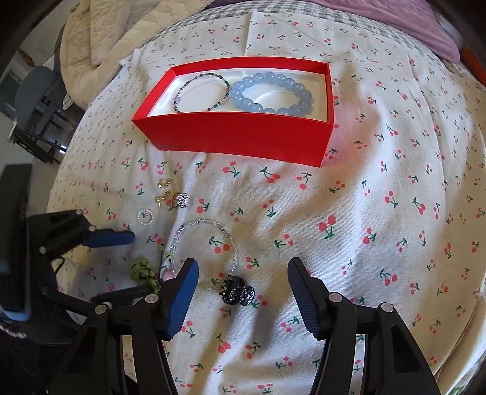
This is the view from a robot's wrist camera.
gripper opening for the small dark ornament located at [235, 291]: 27 millimeters
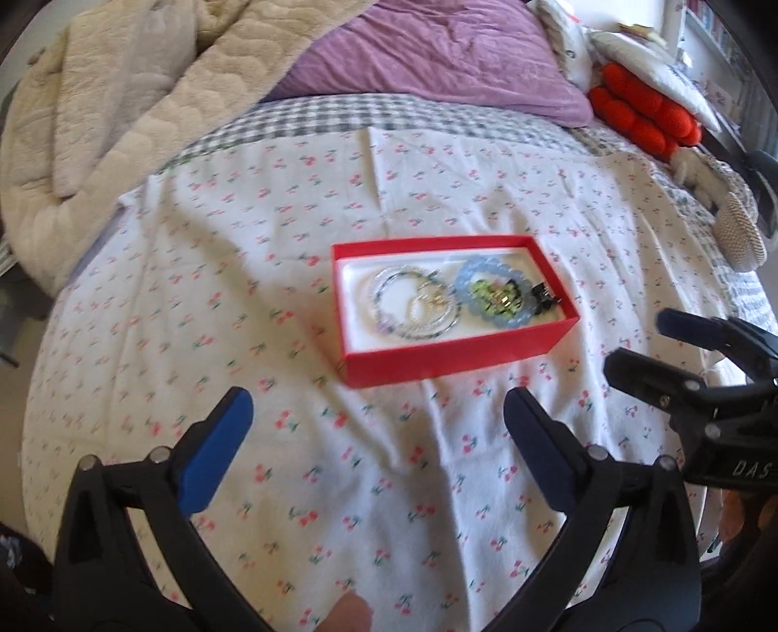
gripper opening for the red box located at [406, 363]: 106 millimeters
